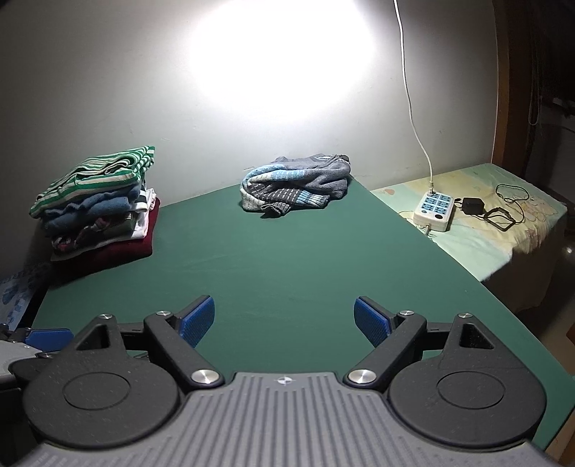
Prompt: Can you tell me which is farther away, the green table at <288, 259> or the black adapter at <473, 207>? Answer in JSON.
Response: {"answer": "black adapter"}

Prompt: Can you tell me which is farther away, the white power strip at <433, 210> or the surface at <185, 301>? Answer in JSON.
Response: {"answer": "white power strip at <433, 210>"}

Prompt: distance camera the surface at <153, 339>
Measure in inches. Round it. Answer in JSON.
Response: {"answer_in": 3}

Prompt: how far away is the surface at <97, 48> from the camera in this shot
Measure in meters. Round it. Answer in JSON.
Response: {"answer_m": 0.41}

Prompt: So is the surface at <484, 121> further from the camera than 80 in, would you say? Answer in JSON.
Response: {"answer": false}

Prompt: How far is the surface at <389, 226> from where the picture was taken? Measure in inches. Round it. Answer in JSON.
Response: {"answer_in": 18}

